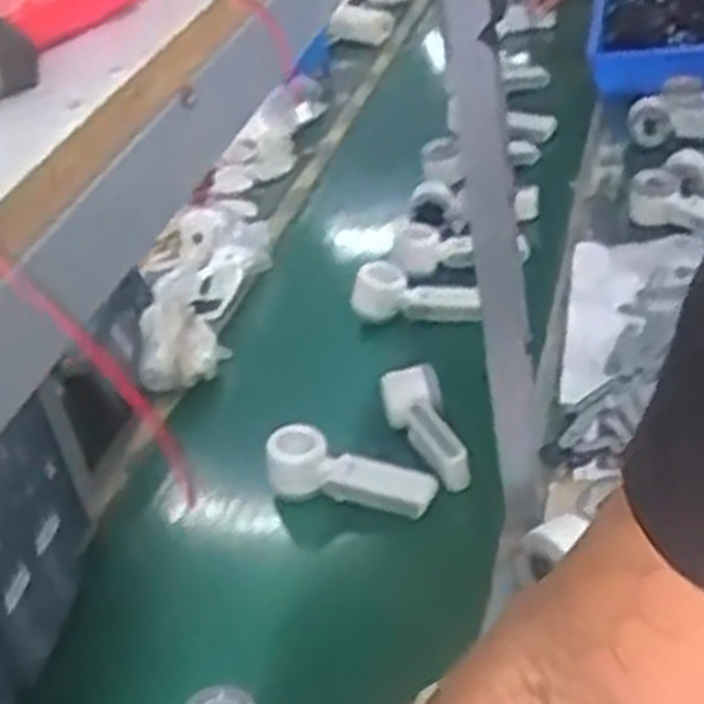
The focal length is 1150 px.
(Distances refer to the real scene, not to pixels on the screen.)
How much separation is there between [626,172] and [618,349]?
46.8cm

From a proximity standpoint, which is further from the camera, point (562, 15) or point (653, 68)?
point (562, 15)

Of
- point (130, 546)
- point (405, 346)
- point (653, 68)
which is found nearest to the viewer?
point (130, 546)

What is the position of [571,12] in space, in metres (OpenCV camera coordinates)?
(0.426, -0.652, 2.320)

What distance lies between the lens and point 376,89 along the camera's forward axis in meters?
2.207

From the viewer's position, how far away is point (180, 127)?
390 mm

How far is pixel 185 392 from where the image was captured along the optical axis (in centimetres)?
129.6

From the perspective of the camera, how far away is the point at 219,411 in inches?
52.44

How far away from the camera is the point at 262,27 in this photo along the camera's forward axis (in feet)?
1.523

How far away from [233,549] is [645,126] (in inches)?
39.31

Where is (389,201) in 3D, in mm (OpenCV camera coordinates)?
(67, -269, 2133)

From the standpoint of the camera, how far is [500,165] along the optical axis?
2.789 feet

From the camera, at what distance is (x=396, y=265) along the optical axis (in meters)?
1.421

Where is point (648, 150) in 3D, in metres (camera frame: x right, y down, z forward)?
(0.429, -0.288, 1.706)

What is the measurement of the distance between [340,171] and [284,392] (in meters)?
0.658

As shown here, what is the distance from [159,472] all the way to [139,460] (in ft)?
0.108

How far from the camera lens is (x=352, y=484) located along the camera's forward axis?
1.093 m

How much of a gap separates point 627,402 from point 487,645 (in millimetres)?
754

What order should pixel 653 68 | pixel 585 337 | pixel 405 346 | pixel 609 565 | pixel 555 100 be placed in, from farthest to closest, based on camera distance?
pixel 555 100 → pixel 653 68 → pixel 405 346 → pixel 585 337 → pixel 609 565

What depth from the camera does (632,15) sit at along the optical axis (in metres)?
2.148

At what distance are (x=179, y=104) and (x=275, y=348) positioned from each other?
1.065 m

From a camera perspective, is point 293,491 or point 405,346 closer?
point 293,491
